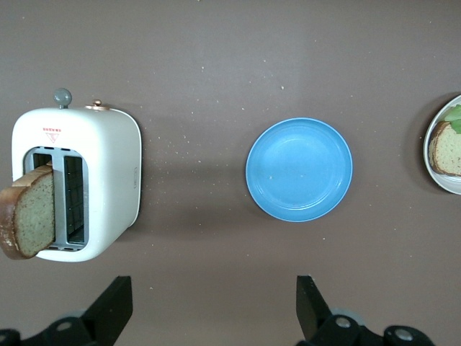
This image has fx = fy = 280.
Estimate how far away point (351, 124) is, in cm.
52.7
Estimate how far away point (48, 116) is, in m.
0.362
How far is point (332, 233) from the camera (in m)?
0.573
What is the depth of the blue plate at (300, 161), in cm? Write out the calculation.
Physical size ≈ 20.0 cm
Edge pixels: (250, 193), (347, 145)
Size in pixels = √((347 - 250)² + (193 - 145)²) = 108 px
Depth = focal length × physical size / size in pixels = 280 × 20.0 / 108 = 51.9 cm
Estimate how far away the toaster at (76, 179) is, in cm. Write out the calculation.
Physical size ≈ 21.8 cm
Edge pixels: (76, 108), (76, 261)
Size in pixels = 261 - 108 = 153 px
Depth = focal length × physical size / size in pixels = 280 × 21.8 / 153 = 39.9 cm
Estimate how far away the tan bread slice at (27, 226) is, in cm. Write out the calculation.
Physical size ≈ 10.7 cm
Edge pixels: (27, 173), (27, 258)
Size in pixels = 258 - 173 = 85 px
Depth = focal length × physical size / size in pixels = 280 × 10.7 / 85 = 35.2 cm
